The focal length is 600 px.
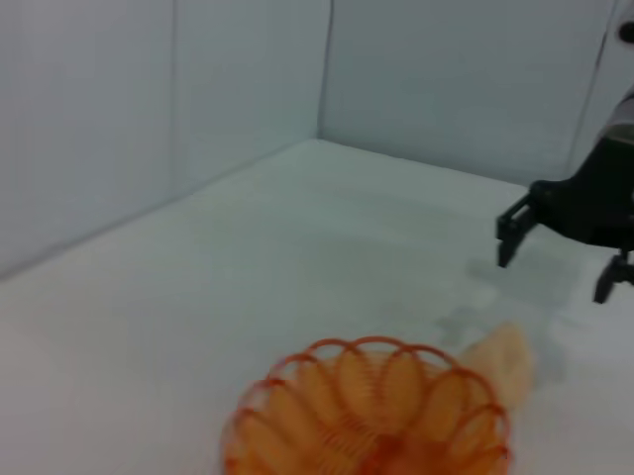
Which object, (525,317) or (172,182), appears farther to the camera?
(172,182)

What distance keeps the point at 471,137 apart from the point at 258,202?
386 millimetres

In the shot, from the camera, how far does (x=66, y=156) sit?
0.544 m

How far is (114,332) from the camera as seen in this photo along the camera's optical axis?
0.461m

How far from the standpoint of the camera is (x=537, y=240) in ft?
2.399

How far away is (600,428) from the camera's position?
0.425m

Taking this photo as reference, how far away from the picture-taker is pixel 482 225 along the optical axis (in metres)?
0.756

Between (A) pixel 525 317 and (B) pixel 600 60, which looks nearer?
(A) pixel 525 317

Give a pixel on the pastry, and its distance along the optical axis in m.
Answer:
[505, 361], 0.465 m

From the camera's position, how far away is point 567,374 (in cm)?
48.2

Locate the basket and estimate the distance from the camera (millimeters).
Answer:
(372, 417), 389 millimeters

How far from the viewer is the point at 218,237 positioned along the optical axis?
628mm

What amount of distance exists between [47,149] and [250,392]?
0.927ft

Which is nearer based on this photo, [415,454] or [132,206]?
[415,454]

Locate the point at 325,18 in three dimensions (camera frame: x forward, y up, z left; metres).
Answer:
(0.929, 0.340, -0.023)

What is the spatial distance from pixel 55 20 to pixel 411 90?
0.580 m

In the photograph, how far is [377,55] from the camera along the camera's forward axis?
3.092ft

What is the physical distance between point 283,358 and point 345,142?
0.622m

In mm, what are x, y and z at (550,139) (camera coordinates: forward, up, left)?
(891, 149, -351)
